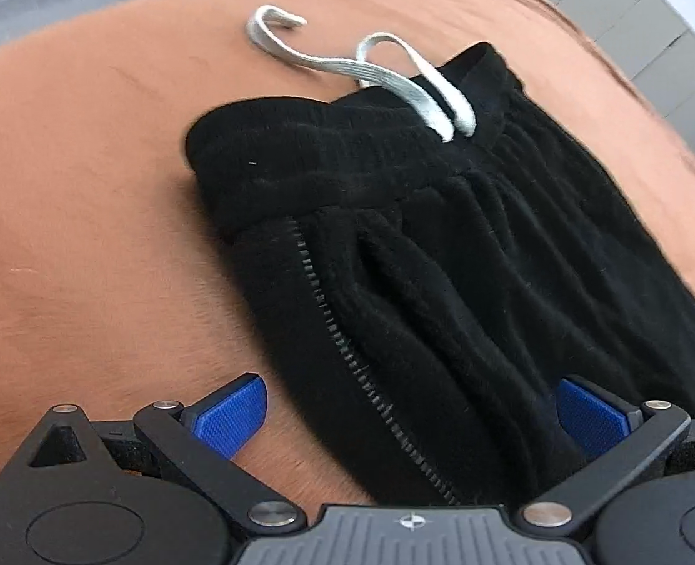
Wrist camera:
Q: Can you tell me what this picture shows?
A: A gripper with blue pads is held over a black drawstring garment lying on a soft orange-brown fabric surface.
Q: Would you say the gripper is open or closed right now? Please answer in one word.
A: Open
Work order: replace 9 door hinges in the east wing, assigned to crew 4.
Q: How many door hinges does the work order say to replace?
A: 9 door hinges
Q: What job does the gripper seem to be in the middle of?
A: Handling a piece of clothing
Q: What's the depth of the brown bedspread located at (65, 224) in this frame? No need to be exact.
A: Approx. 0.17 meters.
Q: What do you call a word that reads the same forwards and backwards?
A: A palindrome
